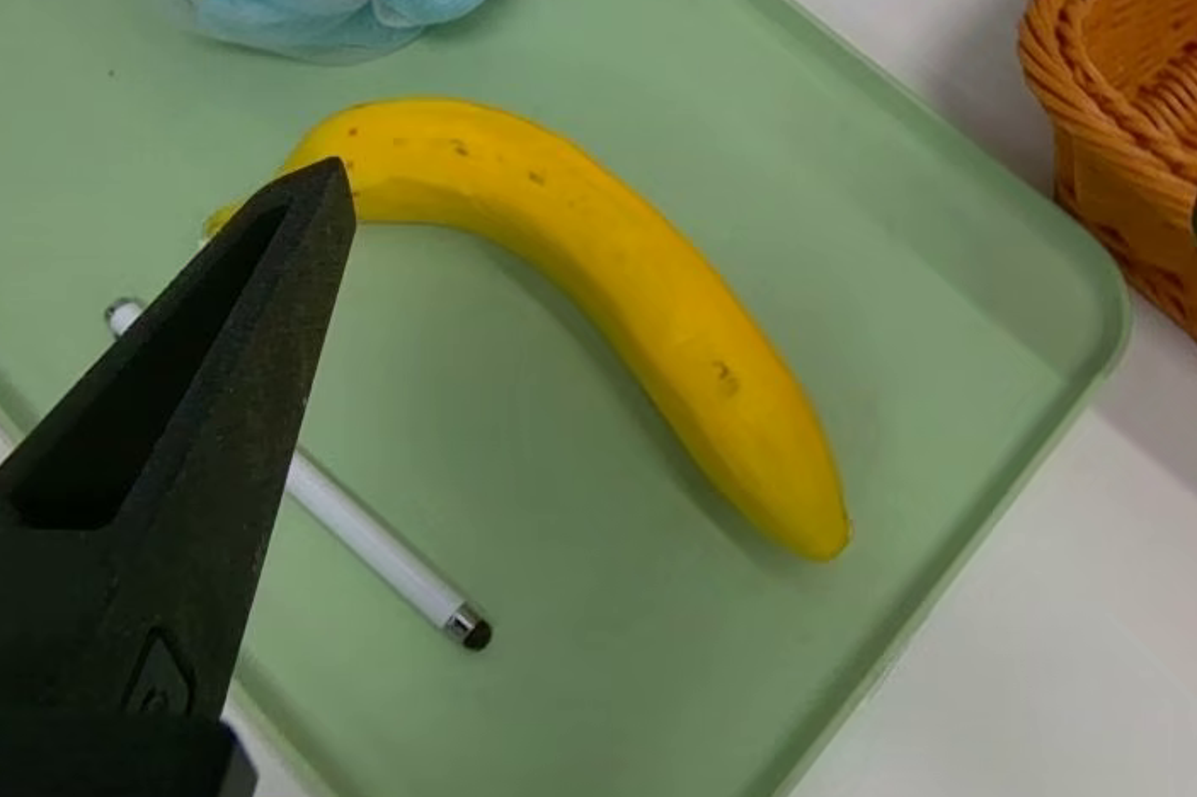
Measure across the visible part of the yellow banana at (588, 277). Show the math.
True size ≈ 16.3 cm
Endpoints: (360, 107), (832, 460)
Size in pixels = √((832 − 360)² + (460 − 107)²) = 589 px
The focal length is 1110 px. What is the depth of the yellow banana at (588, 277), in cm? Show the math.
Depth = focal length × true size ÷ size in pixels = 1110 × 16.3 ÷ 589 = 30.7 cm
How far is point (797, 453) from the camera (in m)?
0.281
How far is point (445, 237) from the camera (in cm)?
33.4
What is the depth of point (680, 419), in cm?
29.1
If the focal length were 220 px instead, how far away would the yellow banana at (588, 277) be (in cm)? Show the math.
Depth = focal length × true size ÷ size in pixels = 220 × 16.3 ÷ 589 = 6.1 cm
